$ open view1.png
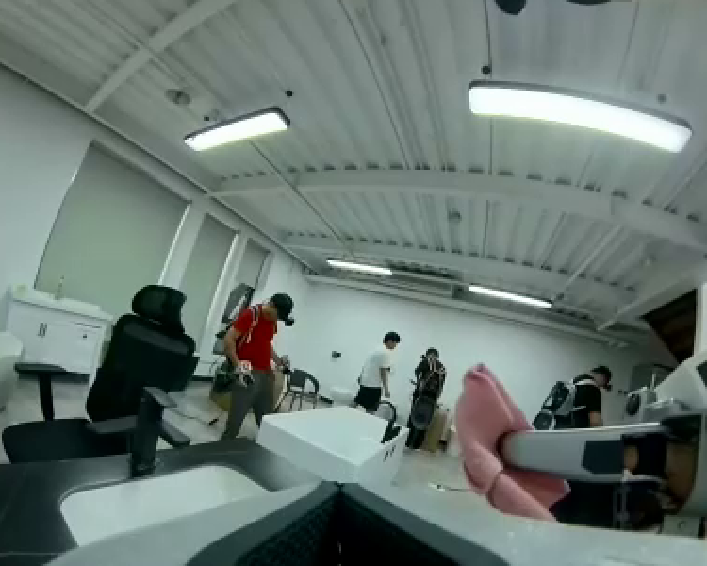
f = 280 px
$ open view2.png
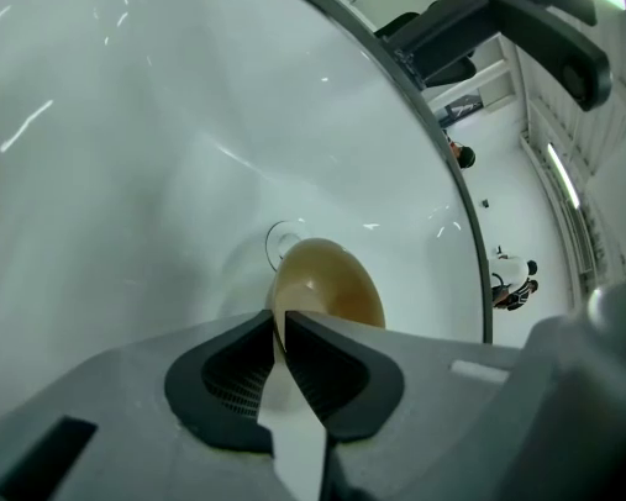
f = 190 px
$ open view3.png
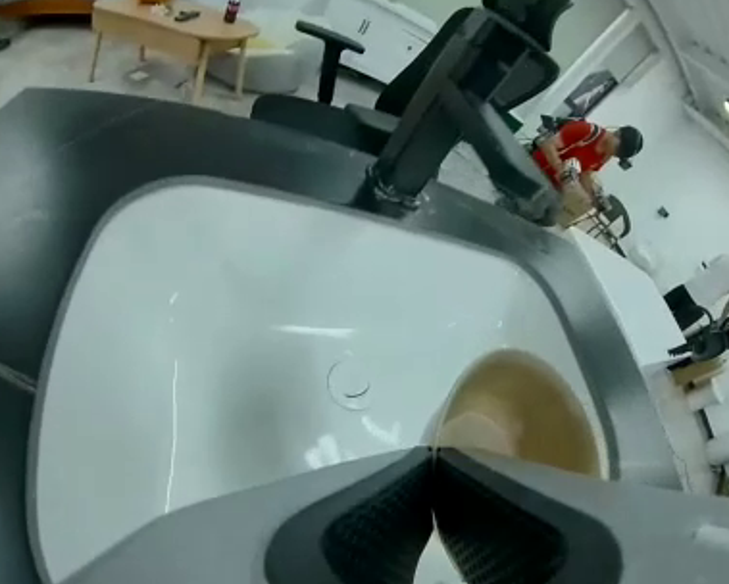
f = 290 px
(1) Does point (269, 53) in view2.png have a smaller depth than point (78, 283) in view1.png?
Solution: yes
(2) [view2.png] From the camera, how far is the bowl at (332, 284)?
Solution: 0.16 metres
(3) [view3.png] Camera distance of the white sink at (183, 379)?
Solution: 0.25 metres
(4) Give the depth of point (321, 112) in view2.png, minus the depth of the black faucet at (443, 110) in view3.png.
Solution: -0.08 metres
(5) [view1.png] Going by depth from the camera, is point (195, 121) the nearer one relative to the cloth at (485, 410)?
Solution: no
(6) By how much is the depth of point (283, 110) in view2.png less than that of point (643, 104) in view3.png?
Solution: 2.41 metres
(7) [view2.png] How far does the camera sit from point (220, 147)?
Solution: 0.13 metres
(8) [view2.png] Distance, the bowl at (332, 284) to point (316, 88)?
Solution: 0.15 metres
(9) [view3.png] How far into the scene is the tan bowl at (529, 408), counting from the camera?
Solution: 0.13 metres
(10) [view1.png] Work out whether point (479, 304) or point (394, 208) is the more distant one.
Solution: point (479, 304)
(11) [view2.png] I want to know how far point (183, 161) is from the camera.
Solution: 0.11 metres
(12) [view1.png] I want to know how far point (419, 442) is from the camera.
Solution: 3.79 metres
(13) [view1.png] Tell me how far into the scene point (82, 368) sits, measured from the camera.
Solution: 2.07 metres
